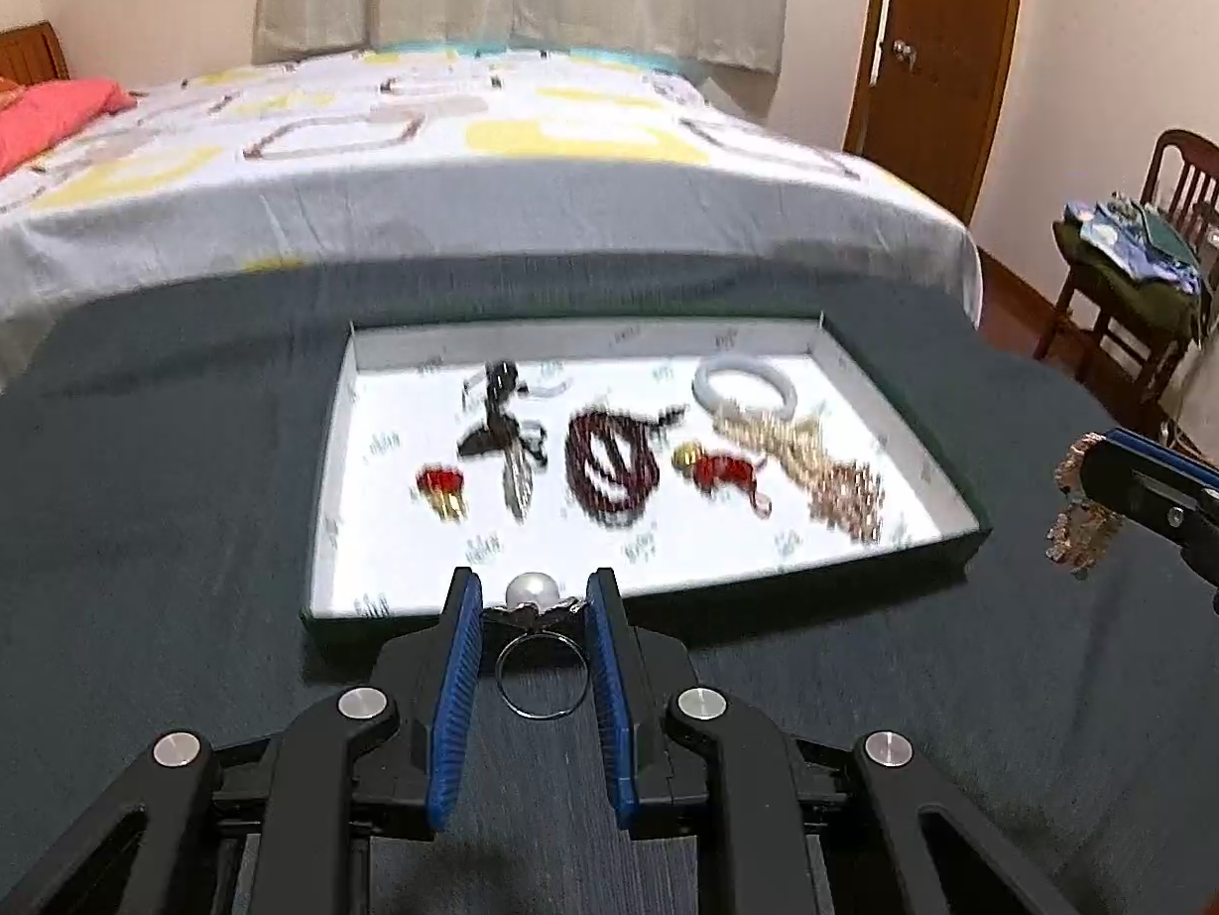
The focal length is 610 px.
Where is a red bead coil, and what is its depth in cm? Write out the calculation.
Position in the image: (614, 461)
Edges: (565, 465), (658, 466)
Apparent span = sqrt((658 - 565)**2 + (466 - 465)**2) = 93 px
Actual span ~ 4.9 cm
Distance = focal length * actual span / apparent span = 610 * 4.9 / 93 = 32.1 cm
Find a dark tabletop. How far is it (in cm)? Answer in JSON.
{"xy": [39, 590], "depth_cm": 22.4}
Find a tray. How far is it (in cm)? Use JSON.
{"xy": [946, 481], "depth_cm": 28.2}
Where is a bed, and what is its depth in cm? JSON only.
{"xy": [435, 194], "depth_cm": 53.6}
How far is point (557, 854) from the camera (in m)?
0.170
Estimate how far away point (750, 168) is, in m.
0.571
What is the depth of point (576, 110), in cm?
76.5
